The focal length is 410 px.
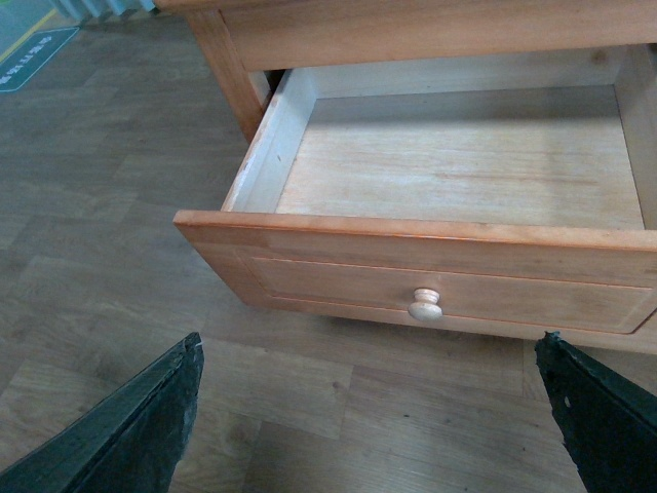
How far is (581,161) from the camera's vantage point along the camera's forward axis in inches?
14.97

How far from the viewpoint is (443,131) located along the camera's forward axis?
436 mm

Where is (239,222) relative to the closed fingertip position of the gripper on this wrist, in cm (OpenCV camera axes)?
(-7.0, -4.3, 18.3)

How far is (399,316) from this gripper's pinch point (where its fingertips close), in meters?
0.26

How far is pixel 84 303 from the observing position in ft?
2.71

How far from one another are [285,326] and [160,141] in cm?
68.2

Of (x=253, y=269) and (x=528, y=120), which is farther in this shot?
(x=528, y=120)

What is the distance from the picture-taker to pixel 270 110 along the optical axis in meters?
0.41

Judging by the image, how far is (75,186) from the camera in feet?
3.46

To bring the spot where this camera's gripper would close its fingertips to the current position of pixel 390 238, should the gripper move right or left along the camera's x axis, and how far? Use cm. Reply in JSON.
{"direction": "right", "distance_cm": 3.0}

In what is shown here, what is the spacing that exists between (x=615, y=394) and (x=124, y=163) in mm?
1176

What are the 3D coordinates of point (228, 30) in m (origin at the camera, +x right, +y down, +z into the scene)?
(-0.088, -0.194, 0.357)

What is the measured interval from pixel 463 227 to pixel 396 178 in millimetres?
185

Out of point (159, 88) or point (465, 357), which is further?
point (159, 88)

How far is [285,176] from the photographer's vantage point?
44.2 cm

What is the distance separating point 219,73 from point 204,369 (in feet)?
1.58

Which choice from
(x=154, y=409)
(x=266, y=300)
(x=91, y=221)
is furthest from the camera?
(x=91, y=221)

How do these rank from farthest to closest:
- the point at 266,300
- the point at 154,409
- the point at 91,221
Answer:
1. the point at 91,221
2. the point at 266,300
3. the point at 154,409

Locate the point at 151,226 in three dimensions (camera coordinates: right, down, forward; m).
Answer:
(-0.397, -0.056, 0.910)

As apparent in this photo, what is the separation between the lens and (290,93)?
1.435ft

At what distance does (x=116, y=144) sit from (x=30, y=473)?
1240 millimetres

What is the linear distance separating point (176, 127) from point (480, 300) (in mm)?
1027

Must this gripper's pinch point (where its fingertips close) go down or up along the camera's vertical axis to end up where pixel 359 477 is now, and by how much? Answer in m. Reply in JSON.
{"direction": "down", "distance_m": 0.280}

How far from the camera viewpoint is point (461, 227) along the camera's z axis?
9.53 inches

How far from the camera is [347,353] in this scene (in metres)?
0.64

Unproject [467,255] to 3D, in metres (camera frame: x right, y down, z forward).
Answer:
(0.085, 0.002, 0.251)

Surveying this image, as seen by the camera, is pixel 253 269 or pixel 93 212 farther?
pixel 93 212
